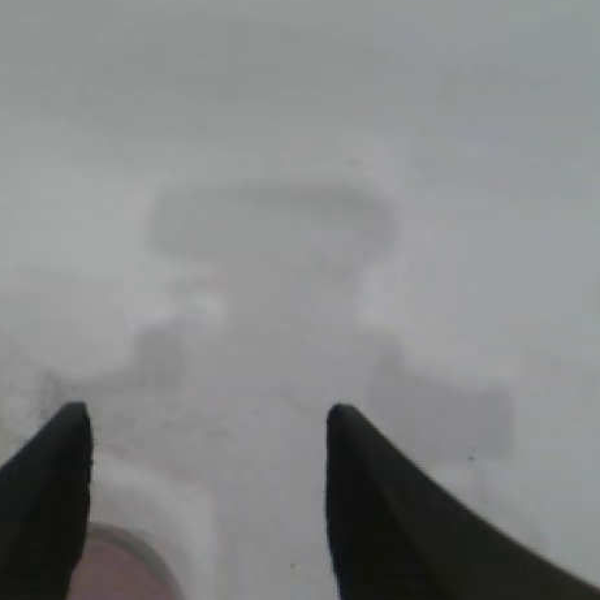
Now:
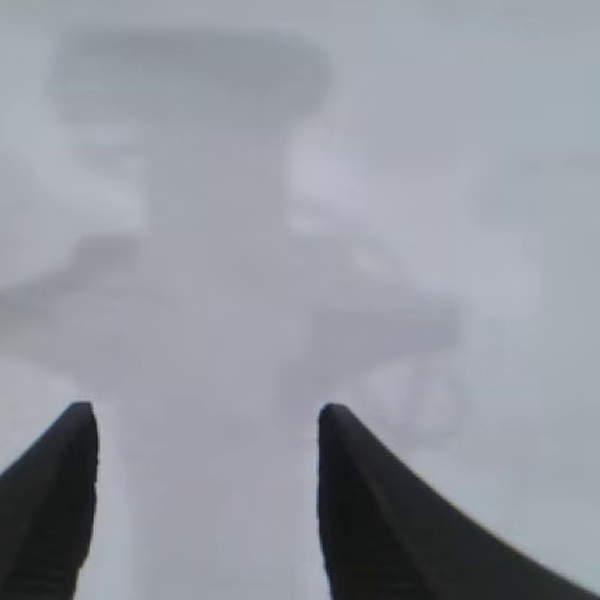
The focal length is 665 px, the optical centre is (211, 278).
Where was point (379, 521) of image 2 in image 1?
on the gripper
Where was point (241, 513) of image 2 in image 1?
out of view
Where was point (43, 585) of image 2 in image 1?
on the gripper
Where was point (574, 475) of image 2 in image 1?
out of view
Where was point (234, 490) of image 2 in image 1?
out of view
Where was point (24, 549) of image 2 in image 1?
on the gripper
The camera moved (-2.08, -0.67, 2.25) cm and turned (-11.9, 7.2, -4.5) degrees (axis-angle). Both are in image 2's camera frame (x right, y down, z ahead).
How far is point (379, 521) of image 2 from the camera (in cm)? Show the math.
Same point in image 1: it moves with the camera, so can't triangulate
Estimated depth ≈ 8.8 cm
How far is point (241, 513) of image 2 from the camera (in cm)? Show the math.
Same point in image 1: out of view, so can't triangulate
Estimated depth ≈ 26.3 cm
